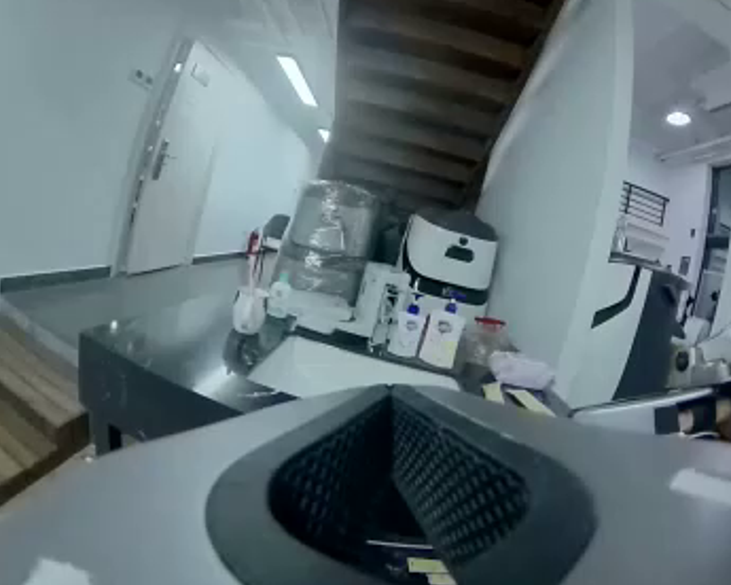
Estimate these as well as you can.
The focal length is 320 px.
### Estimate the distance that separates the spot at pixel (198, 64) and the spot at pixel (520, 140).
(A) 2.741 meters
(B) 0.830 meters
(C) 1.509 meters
A

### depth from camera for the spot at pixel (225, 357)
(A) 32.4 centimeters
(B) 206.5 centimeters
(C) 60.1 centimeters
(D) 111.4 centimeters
C

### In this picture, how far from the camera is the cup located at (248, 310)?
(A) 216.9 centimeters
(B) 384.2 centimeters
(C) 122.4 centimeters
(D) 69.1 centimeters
D

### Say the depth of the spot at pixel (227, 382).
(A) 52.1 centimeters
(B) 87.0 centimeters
A

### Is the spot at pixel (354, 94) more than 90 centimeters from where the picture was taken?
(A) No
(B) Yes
B

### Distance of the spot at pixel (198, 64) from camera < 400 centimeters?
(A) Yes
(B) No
A

